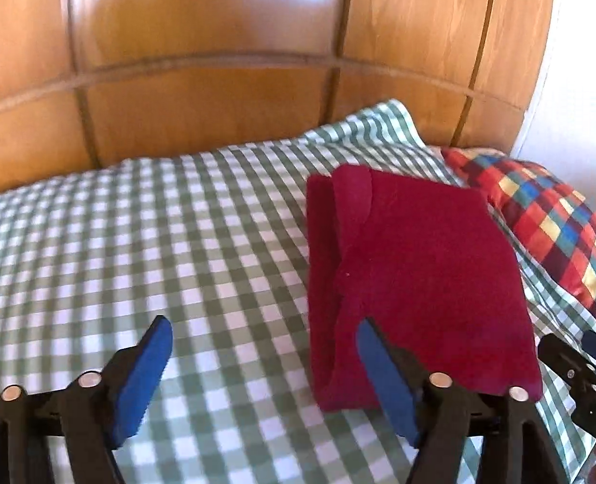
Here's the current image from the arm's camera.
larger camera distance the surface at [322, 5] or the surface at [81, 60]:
surface at [322, 5]
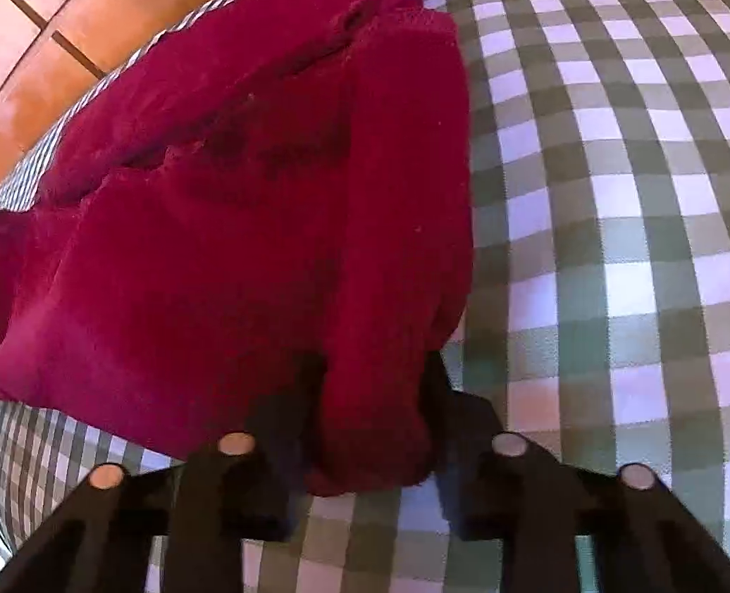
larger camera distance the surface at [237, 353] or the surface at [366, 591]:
surface at [237, 353]
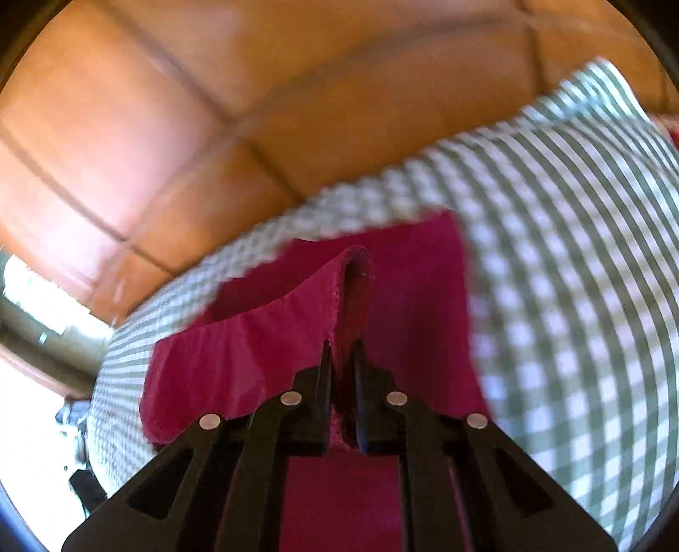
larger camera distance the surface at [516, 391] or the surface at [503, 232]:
surface at [503, 232]
